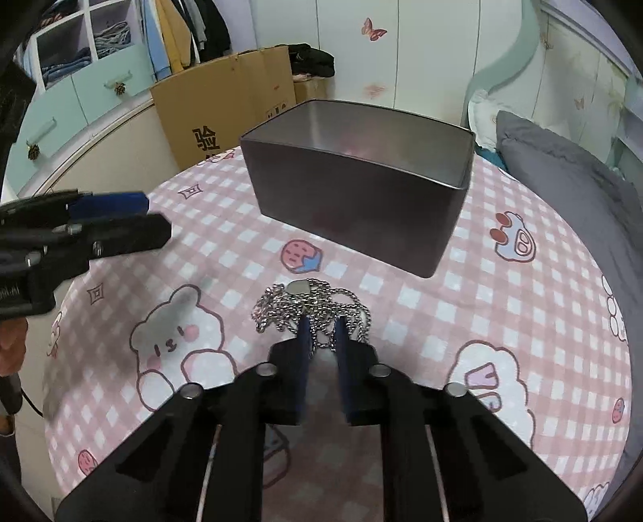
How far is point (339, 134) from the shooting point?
203 mm

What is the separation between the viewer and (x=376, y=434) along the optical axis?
0.093 metres

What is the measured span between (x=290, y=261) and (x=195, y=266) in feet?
0.235

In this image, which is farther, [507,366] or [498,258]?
[498,258]

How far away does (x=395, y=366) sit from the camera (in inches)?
4.47

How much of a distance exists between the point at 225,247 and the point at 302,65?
40.70 inches

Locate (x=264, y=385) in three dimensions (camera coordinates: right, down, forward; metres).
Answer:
(-0.018, 0.040, 0.072)

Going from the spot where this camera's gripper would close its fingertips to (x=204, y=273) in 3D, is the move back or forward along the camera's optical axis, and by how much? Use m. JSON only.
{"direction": "forward", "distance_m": 0.031}

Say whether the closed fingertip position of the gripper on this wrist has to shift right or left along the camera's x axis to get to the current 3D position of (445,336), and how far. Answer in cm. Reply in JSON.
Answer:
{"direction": "right", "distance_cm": 6.7}

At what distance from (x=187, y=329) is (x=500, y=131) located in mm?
1200

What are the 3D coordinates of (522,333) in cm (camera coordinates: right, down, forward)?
(12.5, 4.5, 11.1)

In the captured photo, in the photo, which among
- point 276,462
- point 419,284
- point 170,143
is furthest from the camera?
point 170,143

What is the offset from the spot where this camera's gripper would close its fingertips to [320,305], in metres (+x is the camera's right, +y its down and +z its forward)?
(-0.001, -0.012, 0.009)

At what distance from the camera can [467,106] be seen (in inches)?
35.25

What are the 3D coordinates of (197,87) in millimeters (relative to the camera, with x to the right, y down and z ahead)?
(-386, -546, 564)

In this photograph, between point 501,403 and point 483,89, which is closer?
point 501,403

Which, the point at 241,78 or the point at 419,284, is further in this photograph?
the point at 241,78

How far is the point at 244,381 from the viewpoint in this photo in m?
0.071

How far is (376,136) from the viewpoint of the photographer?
0.186m

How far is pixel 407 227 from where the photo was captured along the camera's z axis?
12.5 centimetres

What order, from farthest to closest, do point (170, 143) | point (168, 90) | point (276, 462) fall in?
point (170, 143), point (168, 90), point (276, 462)

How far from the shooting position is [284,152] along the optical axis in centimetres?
13.2

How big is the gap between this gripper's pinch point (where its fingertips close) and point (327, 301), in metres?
0.018

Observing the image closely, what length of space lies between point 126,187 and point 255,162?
34.09 inches

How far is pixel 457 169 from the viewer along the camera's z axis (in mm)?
164

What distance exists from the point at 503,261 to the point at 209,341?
0.668 feet

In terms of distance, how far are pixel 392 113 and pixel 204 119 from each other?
764mm
